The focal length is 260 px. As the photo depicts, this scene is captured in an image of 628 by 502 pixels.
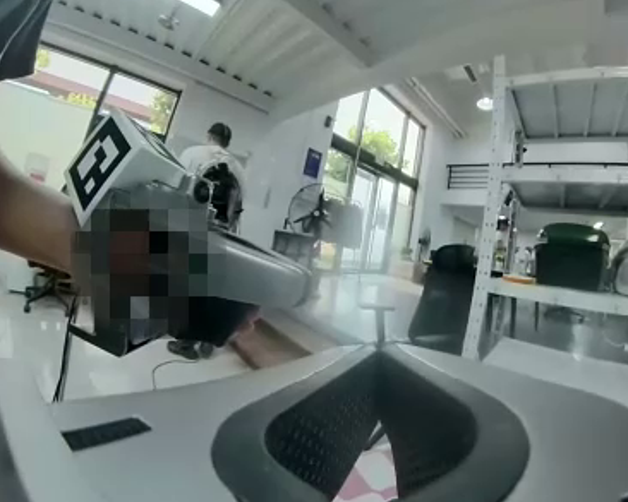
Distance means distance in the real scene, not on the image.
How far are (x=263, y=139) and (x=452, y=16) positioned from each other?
2844 millimetres

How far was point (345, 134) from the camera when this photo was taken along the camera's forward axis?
4.585 m

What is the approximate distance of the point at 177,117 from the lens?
2.921 meters

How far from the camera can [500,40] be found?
1.098 metres

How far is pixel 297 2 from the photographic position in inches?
58.63

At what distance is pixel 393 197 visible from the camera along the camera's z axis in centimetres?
550.9

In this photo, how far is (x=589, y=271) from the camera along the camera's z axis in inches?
23.51

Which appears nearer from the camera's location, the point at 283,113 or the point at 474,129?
the point at 283,113

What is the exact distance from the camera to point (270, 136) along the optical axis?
11.776ft

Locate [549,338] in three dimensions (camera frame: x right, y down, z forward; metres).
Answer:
(2.573, 1.131, 2.139)

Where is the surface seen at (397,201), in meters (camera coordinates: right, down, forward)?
(1.843, -1.112, 5.559)

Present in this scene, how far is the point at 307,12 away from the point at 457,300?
92.00 inches

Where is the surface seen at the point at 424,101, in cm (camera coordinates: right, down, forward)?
(229.2, -329.2, 473.9)

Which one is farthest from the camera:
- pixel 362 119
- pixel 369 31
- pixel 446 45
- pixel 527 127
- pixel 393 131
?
pixel 393 131

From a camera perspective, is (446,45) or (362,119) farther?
(362,119)

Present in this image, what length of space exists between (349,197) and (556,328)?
4084 millimetres

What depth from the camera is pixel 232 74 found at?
9.733 feet

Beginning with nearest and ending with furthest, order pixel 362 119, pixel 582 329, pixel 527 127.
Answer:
pixel 527 127
pixel 582 329
pixel 362 119

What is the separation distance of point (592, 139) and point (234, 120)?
3.756 metres

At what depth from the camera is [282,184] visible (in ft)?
12.584

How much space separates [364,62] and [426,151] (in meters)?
4.116

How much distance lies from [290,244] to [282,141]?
1.529 meters

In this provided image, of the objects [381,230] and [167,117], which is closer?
[167,117]
